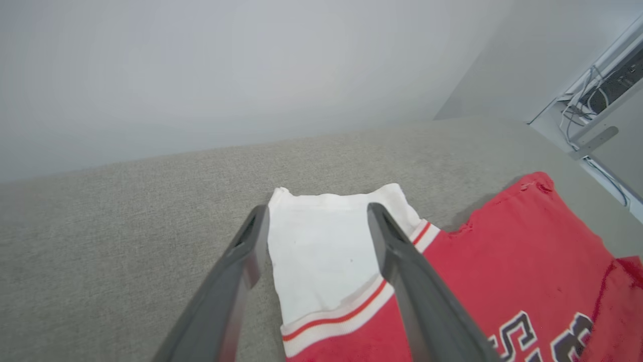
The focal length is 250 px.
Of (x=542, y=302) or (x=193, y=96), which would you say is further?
(x=193, y=96)

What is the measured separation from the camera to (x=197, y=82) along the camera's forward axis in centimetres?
33.5

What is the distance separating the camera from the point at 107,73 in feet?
0.945

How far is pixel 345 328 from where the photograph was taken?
0.200 metres

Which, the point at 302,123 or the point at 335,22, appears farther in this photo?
the point at 302,123

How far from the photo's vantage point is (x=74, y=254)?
0.205 metres

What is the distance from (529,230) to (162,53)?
513 mm

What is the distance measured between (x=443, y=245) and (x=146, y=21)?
1.360 feet

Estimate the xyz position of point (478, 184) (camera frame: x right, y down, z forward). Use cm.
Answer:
(24.0, 1.8, 37.2)

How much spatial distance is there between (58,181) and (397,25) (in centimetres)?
48.5

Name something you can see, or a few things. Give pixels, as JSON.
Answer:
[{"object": "cable rack", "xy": [603, 101]}]

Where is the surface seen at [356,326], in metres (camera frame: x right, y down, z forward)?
(0.030, 0.126, 0.202)

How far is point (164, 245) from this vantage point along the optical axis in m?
0.224

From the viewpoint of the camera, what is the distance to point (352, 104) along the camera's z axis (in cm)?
46.7

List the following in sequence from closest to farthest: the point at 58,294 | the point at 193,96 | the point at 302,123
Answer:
the point at 58,294, the point at 193,96, the point at 302,123

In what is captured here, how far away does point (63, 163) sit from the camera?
0.340 m

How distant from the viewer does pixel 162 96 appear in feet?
1.085

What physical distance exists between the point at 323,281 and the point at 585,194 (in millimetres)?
516
